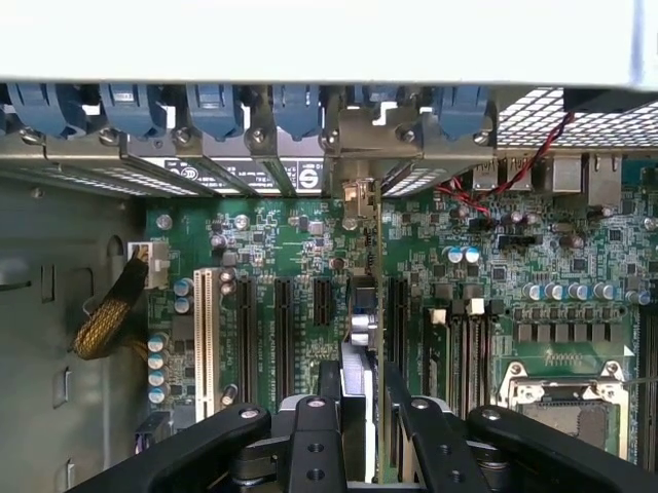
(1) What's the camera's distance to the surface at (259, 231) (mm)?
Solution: 219 millimetres or so.
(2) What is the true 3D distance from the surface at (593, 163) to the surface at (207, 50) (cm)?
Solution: 19.4 centimetres or so.
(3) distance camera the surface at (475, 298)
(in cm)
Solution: It's roughly 22.0 centimetres from the lens.
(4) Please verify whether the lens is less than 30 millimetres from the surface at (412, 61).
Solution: No.
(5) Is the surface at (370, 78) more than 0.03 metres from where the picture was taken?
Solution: Yes.
